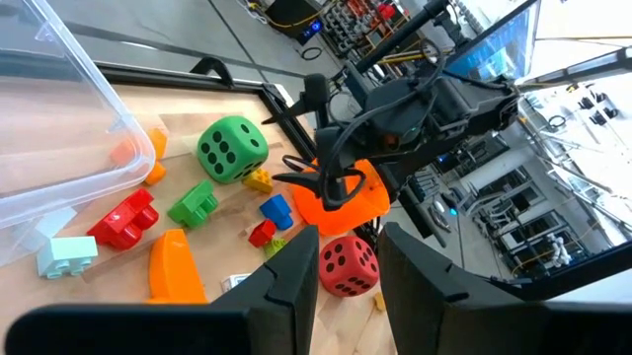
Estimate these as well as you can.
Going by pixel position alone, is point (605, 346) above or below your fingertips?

below

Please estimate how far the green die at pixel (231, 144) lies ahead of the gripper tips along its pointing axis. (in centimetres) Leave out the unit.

36.1

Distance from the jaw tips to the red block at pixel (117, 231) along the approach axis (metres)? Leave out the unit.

0.172

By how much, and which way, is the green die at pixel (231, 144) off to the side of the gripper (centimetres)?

13.9 left

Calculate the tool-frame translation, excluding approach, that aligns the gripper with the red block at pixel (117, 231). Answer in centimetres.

20.4 left; 9.4 down

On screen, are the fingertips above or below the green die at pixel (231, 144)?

below

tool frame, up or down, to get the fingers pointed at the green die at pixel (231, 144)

down

